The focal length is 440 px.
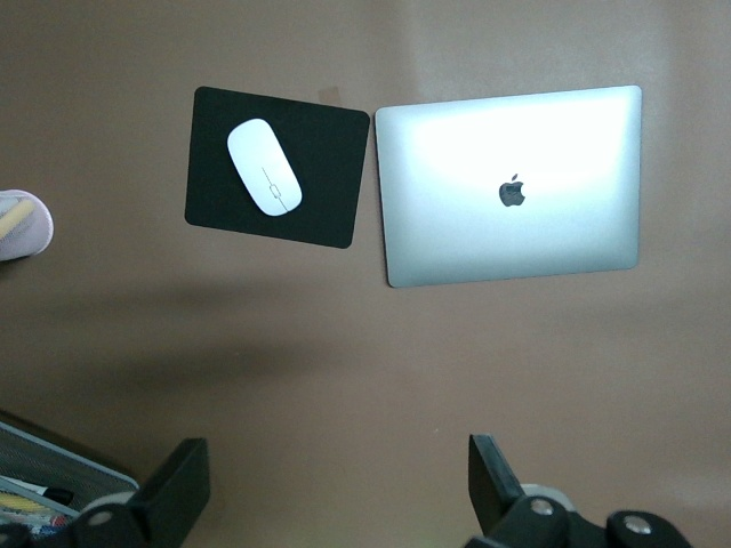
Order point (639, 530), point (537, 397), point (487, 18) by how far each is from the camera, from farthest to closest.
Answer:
point (537, 397), point (487, 18), point (639, 530)

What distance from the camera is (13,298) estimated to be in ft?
1.844

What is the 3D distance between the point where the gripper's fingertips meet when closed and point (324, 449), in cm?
46.2

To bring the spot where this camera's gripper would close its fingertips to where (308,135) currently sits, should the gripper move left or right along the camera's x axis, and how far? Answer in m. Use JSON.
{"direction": "left", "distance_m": 0.060}

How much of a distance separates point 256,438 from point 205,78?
456 mm

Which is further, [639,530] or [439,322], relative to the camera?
[439,322]

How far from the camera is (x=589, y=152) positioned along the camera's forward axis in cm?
50.8

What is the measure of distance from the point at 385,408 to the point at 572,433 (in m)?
0.250

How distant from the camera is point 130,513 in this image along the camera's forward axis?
10.7cm

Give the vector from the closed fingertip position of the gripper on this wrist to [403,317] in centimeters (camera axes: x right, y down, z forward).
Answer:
(5.4, -1.3, 39.1)

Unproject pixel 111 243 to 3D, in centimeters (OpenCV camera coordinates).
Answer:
(-32.0, -4.4, 54.6)

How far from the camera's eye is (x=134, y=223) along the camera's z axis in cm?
54.0

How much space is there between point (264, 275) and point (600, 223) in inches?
16.14

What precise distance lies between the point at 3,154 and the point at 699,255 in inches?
33.41

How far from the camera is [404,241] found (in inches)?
20.95

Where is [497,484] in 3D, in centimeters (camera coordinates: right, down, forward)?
(3.4, 5.4, 11.6)

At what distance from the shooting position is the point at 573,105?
19.69 inches

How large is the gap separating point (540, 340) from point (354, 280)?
24.7cm

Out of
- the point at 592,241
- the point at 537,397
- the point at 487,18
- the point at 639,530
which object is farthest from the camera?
the point at 537,397

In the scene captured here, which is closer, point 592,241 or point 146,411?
point 592,241

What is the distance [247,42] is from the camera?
498 mm

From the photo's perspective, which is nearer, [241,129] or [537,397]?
[241,129]

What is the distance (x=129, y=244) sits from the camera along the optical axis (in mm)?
545

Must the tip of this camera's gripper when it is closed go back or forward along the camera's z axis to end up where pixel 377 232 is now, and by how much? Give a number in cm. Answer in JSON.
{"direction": "forward", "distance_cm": 37.1}

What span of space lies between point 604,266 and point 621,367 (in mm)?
135

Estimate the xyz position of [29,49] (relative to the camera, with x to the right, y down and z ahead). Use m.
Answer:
(-0.390, -0.263, 0.505)

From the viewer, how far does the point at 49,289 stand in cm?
55.9
